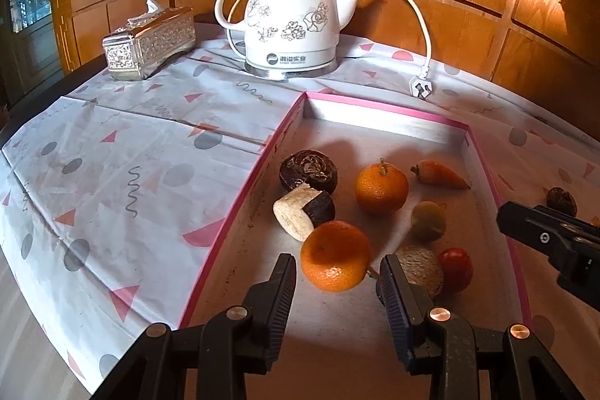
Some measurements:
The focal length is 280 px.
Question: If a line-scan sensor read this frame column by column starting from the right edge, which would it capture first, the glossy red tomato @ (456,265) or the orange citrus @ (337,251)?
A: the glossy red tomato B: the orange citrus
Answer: A

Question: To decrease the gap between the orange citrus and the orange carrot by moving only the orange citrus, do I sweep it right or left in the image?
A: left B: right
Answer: B

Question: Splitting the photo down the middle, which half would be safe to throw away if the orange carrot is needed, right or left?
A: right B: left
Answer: B

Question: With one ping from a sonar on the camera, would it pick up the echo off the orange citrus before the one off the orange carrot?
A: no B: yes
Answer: B

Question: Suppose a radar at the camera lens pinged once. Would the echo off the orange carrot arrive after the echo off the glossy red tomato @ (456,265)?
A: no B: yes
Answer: B

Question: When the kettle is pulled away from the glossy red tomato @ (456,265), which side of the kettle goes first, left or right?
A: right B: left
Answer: B

